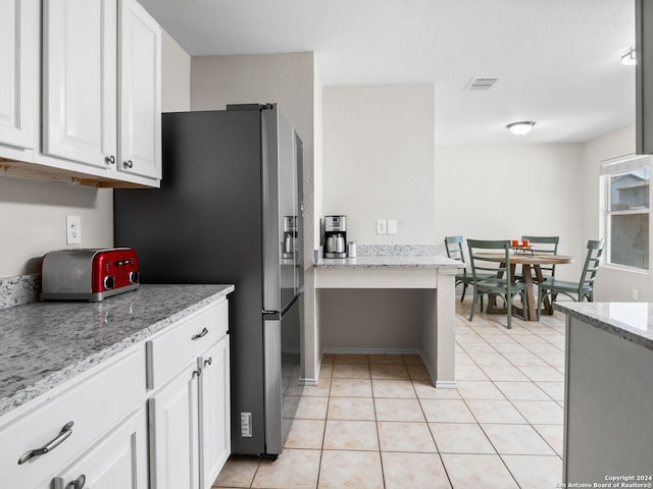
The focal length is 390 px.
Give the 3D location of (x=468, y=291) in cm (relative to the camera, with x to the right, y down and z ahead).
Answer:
(223, 74, 613)

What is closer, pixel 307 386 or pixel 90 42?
pixel 90 42

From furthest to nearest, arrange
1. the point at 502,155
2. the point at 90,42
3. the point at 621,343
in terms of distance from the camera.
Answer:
the point at 502,155
the point at 90,42
the point at 621,343

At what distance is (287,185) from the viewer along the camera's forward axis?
6.62 ft

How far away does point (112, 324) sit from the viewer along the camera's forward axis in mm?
1110

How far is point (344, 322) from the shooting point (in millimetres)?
3502

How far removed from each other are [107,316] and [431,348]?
2.37 metres

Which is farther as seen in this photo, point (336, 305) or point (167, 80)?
point (336, 305)

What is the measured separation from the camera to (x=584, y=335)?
4.29 feet

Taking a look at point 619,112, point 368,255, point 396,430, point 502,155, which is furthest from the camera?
point 502,155

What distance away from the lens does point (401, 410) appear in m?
2.43

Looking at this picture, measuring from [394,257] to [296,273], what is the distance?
4.10ft

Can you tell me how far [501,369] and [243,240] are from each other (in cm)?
241

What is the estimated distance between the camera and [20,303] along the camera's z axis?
4.50 ft

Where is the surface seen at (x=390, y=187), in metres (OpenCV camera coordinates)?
(0.55, -0.49, 3.36)

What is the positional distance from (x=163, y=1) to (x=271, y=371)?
6.68 feet

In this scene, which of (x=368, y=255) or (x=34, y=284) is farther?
(x=368, y=255)

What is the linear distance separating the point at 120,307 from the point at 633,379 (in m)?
1.57

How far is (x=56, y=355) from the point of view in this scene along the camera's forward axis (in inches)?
33.3

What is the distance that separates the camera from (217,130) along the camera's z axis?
5.98 ft

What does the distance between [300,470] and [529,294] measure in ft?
12.6

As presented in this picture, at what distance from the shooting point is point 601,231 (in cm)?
553

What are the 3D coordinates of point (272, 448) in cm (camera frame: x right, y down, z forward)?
(-25, 96, 184)
